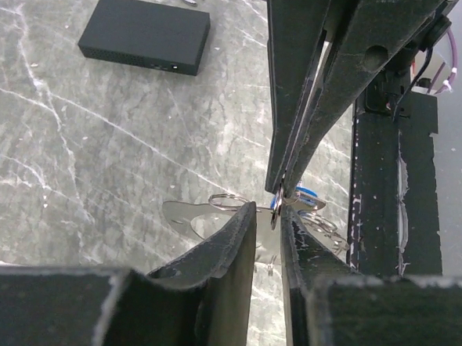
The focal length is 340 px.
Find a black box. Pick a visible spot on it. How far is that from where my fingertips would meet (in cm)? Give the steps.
Where the fingertips would meet: at (268, 208), depth ≈ 14.9 cm
Black box: at (143, 34), depth ≈ 47.1 cm
Forward = object depth - fingertip depth = 47.1 - 14.9 = 32.2 cm
Right of the fingertips ≈ -18.9 cm
Down from the fingertips ≈ -20.7 cm
Total distance = sqrt(forward^2 + right^2 + down^2) = sqrt(32.2^2 + (-18.9)^2 + (-20.7)^2) = 42.7 cm
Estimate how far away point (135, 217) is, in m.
0.40
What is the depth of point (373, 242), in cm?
42.0
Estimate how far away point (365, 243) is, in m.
0.42
